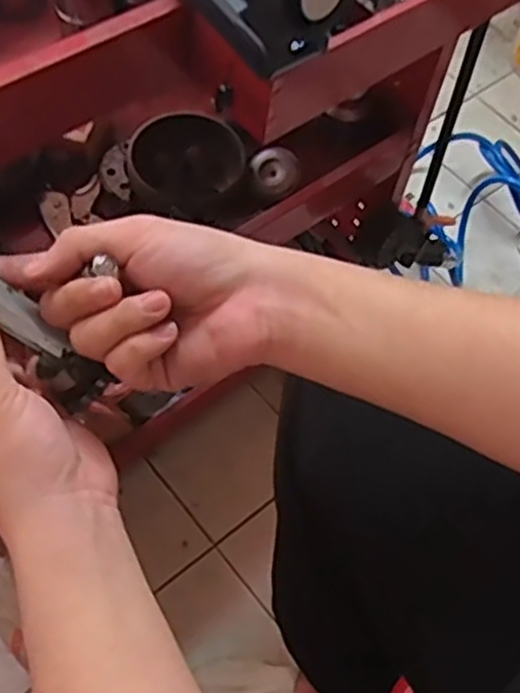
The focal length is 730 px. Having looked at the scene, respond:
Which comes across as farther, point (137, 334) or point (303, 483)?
point (303, 483)

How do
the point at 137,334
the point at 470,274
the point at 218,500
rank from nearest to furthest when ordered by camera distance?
the point at 137,334 < the point at 218,500 < the point at 470,274

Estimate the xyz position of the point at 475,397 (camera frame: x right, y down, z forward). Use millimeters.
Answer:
(109, 26, 367)

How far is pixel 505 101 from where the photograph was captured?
5.135 feet

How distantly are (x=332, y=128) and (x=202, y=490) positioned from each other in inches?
20.74

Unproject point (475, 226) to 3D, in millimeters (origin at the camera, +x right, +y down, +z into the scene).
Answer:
(413, -229, 1400)

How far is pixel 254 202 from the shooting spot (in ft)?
2.843

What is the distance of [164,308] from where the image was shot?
360 mm

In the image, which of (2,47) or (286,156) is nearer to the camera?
(2,47)

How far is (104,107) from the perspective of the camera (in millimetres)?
908

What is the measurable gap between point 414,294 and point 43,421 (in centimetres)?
20.0

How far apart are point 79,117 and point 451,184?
788 mm

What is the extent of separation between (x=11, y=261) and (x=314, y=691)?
612 mm

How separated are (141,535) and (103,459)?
68.3 centimetres

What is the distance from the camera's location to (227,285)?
365 mm

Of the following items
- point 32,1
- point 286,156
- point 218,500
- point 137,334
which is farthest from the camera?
point 218,500

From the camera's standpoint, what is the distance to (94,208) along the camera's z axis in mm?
847

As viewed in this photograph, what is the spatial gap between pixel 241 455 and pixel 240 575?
0.550ft

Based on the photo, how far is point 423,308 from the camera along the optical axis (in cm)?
37.4

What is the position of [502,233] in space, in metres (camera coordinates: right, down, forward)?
(0.460, -0.213, 1.385)

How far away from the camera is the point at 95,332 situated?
36.2cm

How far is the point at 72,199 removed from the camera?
0.842m

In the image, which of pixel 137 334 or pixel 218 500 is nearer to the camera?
pixel 137 334
